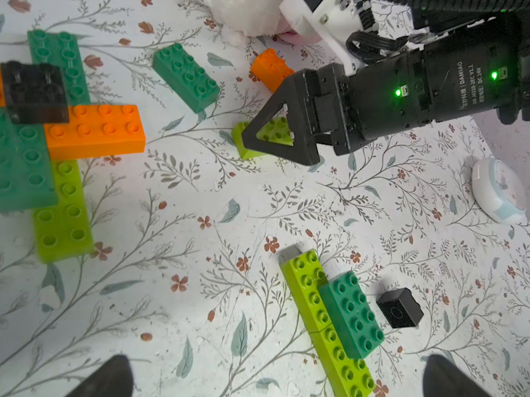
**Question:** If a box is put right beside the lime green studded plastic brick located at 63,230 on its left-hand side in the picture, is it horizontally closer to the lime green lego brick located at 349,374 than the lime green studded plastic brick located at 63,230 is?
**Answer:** No

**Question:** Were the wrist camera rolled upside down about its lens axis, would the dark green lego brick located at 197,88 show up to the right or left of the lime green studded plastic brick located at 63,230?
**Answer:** Left

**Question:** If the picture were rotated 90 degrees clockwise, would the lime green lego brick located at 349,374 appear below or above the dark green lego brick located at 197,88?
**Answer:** Below

